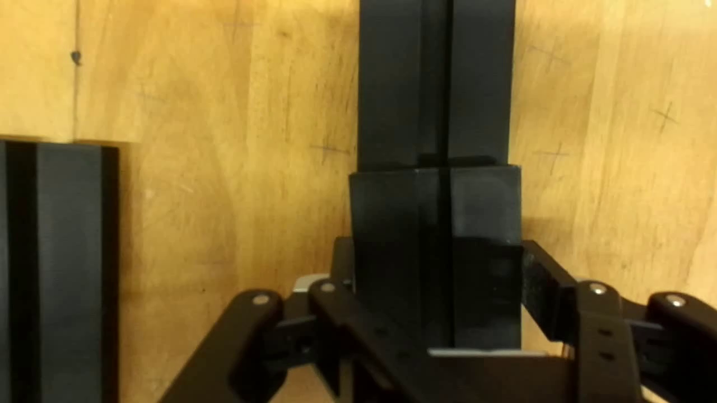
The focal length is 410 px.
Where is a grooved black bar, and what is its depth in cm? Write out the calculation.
Position in the image: (484, 185)
Endpoints: (453, 258), (521, 256)
Size in the image = √((521 − 453)² + (258 − 256)²) = 68 px
Real size ≈ 2.5 cm
Distance = focal length × real size ÷ size in the image = 410 × 2.5 ÷ 68 = 15.1 cm
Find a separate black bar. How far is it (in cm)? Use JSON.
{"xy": [78, 191], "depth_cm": 17.1}
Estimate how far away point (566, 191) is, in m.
0.19
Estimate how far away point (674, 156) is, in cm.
18.8
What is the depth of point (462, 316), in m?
0.15
